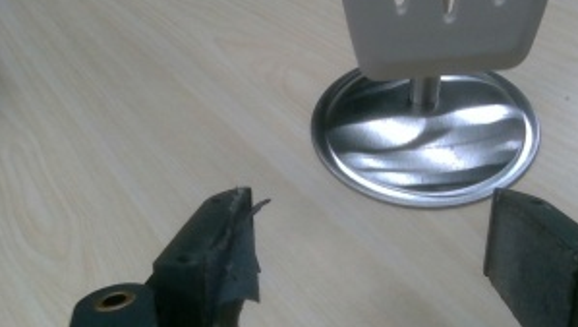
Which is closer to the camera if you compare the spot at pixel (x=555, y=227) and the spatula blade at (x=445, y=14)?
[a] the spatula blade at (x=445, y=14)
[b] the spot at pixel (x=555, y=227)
b
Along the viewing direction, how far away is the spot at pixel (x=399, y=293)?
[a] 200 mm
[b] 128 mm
a
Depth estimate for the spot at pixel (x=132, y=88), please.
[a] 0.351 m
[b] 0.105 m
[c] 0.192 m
a
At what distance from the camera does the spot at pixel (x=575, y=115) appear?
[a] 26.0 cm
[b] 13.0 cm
a
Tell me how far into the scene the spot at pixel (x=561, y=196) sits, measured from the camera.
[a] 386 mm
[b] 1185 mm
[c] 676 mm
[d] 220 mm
d
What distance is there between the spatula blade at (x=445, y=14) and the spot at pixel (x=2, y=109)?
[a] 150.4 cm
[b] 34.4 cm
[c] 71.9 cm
b
